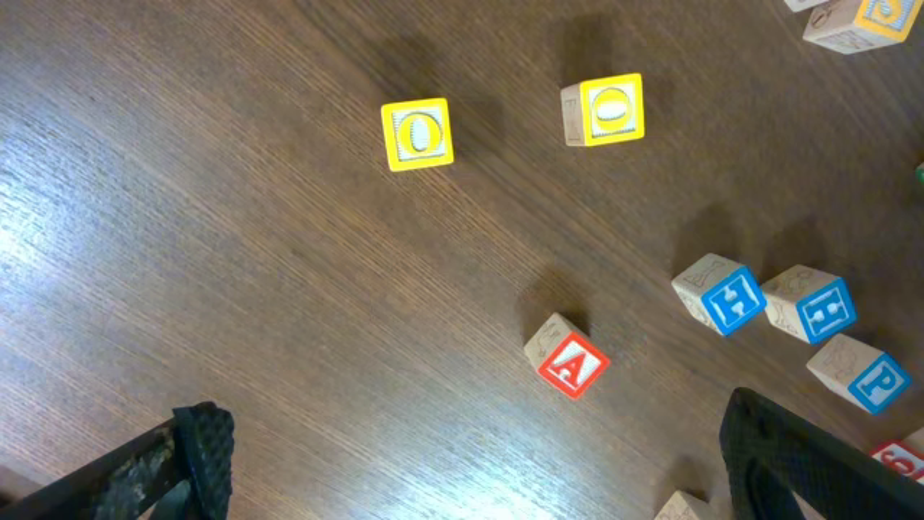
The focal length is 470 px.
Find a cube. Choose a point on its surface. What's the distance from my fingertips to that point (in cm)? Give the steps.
Where the fingertips would meet: at (457, 427), depth ≈ 9.5 cm
Cube: at (716, 288), depth ≈ 25.0 cm
Forward = object depth - fingertip depth = 25.0 - 9.5 = 15.5 cm
Right of the fingertips ≈ 13.7 cm
Down from the fingertips ≈ -1.9 cm
Distance = sqrt(forward^2 + right^2 + down^2) = sqrt(15.5^2 + 13.7^2 + (-1.9)^2) = 20.8 cm
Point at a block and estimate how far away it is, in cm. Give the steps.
Pixel: (601, 101)
Edges: (563, 116), (642, 105)
Size in the image = sqrt((642 - 563)^2 + (116 - 105)^2) = 80 px
Real size ≈ 3.8 cm
Depth = focal length * real size / size in the image = 470 * 3.8 / 80 = 22.3 cm
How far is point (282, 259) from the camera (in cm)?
25.4
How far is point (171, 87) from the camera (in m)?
0.23
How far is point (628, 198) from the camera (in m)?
0.27
